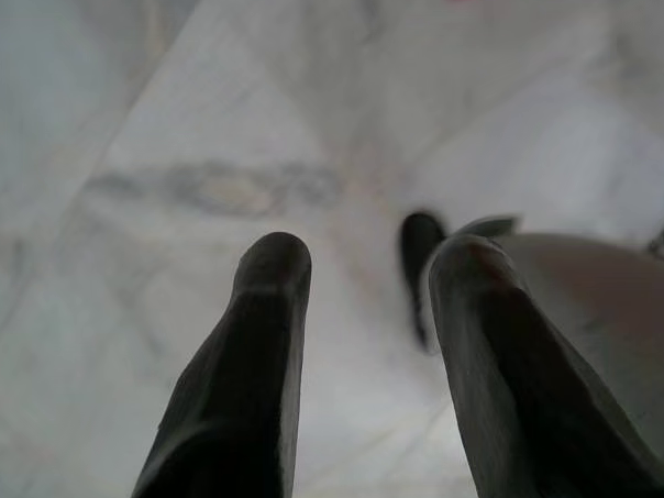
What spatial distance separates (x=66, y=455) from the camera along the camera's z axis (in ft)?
2.66

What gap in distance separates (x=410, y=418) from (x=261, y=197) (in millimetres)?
386

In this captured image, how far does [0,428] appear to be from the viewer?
2.692ft

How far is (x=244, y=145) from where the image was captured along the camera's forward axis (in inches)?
25.05

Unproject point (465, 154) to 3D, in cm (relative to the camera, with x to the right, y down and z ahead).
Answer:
(18.2, -12.9, 60.2)

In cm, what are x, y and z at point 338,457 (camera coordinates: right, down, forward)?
(0.9, 31.3, 67.0)

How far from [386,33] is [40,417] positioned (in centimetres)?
85.8

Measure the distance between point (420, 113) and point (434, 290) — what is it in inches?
21.05

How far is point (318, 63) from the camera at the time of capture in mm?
612

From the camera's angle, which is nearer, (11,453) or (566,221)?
(566,221)

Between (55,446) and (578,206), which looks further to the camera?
(55,446)

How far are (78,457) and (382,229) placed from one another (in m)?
0.69

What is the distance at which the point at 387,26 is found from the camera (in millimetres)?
596

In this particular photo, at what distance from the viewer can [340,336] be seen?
648mm

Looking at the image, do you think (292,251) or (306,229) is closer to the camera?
(292,251)

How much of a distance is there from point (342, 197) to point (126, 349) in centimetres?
41.6

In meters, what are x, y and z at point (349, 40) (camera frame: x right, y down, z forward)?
(0.024, -0.285, 0.604)

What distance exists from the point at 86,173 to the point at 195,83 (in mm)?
220

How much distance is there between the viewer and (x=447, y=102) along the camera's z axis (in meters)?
0.60

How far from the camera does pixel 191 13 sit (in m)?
0.63

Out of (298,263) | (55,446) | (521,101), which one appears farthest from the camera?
(55,446)

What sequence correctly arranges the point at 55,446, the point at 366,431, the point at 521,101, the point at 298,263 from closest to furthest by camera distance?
the point at 298,263
the point at 521,101
the point at 366,431
the point at 55,446

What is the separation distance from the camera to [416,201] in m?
0.62
